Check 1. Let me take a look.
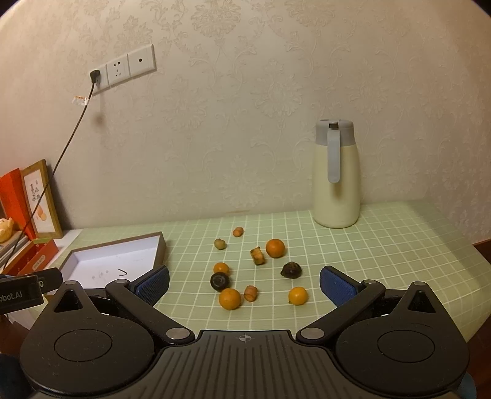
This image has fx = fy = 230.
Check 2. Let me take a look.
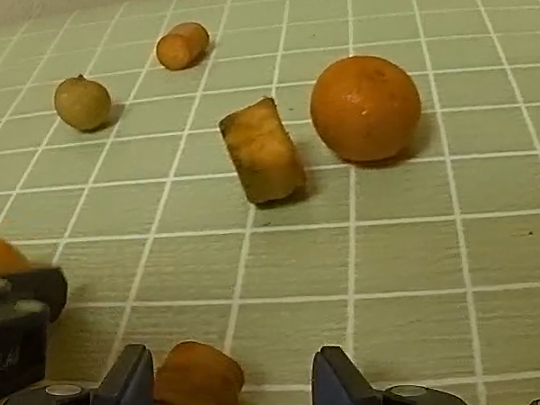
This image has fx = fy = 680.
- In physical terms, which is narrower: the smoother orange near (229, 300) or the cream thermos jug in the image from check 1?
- The smoother orange.
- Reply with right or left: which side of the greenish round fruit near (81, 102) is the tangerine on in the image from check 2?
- Right.
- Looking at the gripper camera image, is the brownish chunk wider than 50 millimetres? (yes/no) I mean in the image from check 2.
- No.
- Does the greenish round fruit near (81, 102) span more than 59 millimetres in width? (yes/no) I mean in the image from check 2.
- No.
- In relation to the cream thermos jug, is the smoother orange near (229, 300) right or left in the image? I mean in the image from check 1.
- Left.
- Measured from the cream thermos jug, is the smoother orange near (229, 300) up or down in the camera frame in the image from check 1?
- Down.
